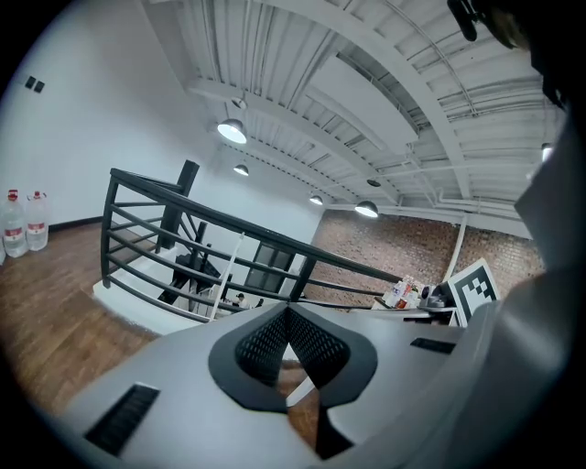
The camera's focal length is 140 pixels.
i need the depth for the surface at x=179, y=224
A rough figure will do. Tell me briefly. About 1.6 meters.
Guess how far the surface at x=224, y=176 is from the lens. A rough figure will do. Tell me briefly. Roughly 5.3 meters from the viewpoint.
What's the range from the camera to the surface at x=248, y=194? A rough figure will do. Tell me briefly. Estimated at 5.8 meters.
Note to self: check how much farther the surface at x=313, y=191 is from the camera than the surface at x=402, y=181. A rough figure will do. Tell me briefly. By about 3.9 meters.
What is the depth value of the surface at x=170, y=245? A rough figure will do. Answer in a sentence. It's roughly 1.6 meters from the lens.
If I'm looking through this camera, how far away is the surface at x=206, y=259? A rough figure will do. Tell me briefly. 4.6 meters from the camera.
